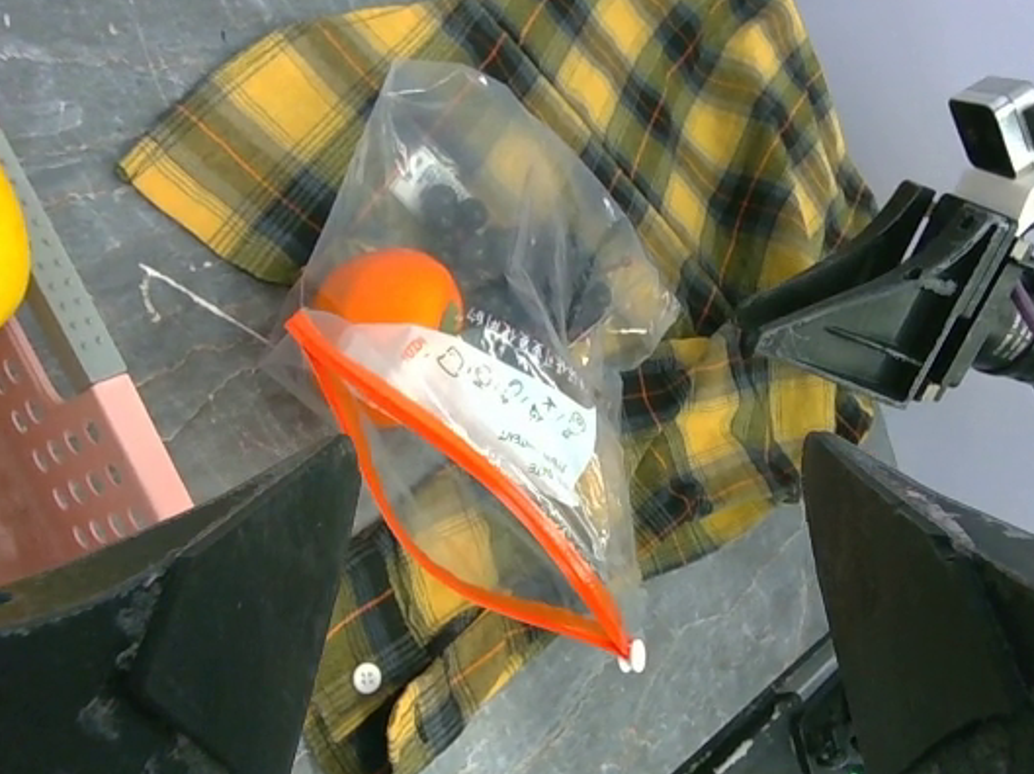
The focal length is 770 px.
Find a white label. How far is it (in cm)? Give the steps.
Position in the image: (517, 419)
Endpoints: (350, 326), (586, 461)
Span in the image = sqrt((586 - 350)^2 + (461 - 326)^2) = 272 px
Real span: about 12.0 cm
Depth = focal length * real span / span in the image = 770 * 12.0 / 272 = 34.0 cm
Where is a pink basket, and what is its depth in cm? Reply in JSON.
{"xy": [55, 479], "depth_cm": 24.9}
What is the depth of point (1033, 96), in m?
0.348
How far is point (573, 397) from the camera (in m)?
0.344
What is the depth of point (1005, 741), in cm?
7.5
